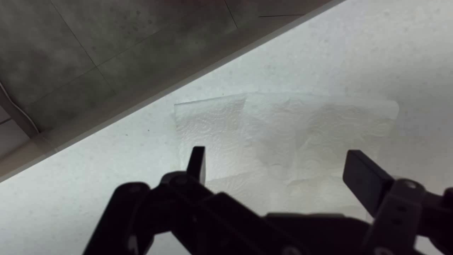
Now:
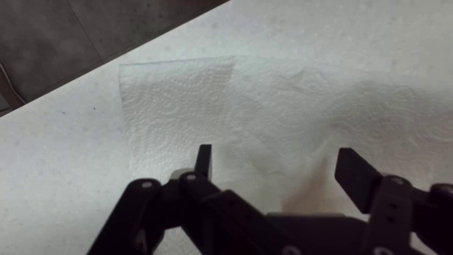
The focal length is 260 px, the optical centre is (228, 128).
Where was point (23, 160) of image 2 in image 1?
[95, 170]
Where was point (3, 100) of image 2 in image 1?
[3, 112]
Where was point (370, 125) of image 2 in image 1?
[334, 128]
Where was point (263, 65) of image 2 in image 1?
[263, 95]
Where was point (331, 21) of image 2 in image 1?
[305, 66]
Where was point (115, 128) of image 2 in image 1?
[163, 142]
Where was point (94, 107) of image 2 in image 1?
[148, 130]
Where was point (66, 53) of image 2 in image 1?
[61, 62]
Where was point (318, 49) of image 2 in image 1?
[298, 83]
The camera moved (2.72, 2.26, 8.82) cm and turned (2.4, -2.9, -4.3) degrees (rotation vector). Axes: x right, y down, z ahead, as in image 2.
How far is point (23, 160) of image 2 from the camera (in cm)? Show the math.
Same point in image 1: (95, 170)
Lens distortion: small
Without the rotation = (95, 170) rotated by (-2.4, 2.9, 4.3) degrees = (107, 171)
Disparity in x = 107 − 23 = 84 px
Pixels from centre = 107 − 228 = -121 px
Depth = (focal length × move right − pixels from centre × move ahead) / disparity = (260 × 2.72 − (-121) × 8.82) / 84 = (707.2 − (-1067.22)) / 84 = 1774.42 / 84 = 21.1 cm
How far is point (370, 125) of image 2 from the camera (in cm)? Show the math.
Same point in image 1: (334, 128)
Lens distortion: small
Without the rotation = (334, 128) rotated by (-2.4, 2.9, 4.3) degrees = (349, 148)
Disparity in y = 148 − 125 = 23 px
Pixels from centre = 148 − 128 = 20 px
Depth = (focal length × move down − pixels from centre × move ahead) / disparity = (260 × 2.26 − 20 × 8.82) / 23 = (587.6 − 176.4) / 23 = 411.2 / 23 = 17.9 cm
